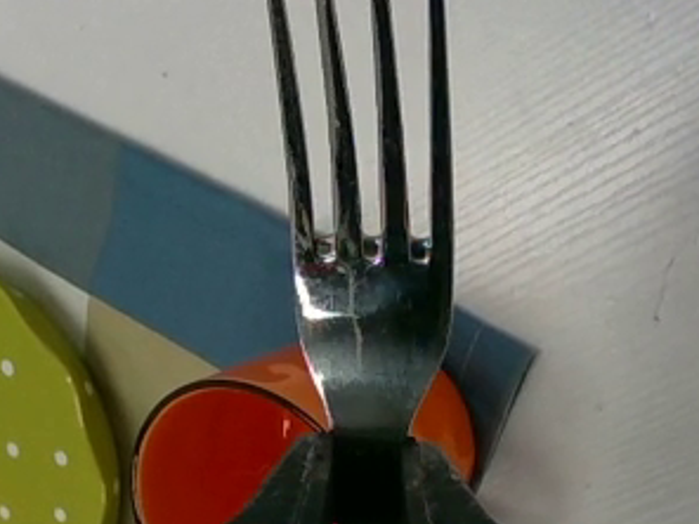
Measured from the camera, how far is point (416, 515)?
4.18 inches

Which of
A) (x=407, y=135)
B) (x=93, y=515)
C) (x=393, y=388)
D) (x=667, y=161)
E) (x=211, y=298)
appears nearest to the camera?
(x=393, y=388)

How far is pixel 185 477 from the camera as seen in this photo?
0.960ft

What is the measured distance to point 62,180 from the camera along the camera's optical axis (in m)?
0.388

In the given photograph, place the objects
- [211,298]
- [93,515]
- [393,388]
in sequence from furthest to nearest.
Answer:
[93,515]
[211,298]
[393,388]

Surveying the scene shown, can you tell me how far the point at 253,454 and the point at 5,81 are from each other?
0.209 meters

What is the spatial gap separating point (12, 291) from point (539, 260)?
22.3 centimetres

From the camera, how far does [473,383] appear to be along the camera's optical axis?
12.51 inches

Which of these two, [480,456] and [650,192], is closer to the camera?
[650,192]

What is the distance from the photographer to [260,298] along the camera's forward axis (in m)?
0.353

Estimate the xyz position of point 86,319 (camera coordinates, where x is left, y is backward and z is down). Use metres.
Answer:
(0.111, -0.394, 0.025)

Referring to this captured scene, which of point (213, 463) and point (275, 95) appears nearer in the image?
point (213, 463)

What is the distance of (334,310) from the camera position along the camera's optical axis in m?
0.138

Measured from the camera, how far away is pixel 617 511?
11.98 inches

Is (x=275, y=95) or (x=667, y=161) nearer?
(x=667, y=161)

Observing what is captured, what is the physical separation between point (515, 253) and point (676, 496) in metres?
0.095

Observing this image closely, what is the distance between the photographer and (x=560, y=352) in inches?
12.01

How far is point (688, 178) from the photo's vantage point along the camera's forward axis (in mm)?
279

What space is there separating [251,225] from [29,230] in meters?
0.112

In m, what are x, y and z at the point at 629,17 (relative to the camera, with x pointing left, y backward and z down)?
(-0.083, -0.280, -0.072)

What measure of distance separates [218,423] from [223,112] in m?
0.127

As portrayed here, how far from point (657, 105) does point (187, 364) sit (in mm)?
202

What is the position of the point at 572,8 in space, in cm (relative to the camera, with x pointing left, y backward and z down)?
(-6.8, -28.8, -7.7)
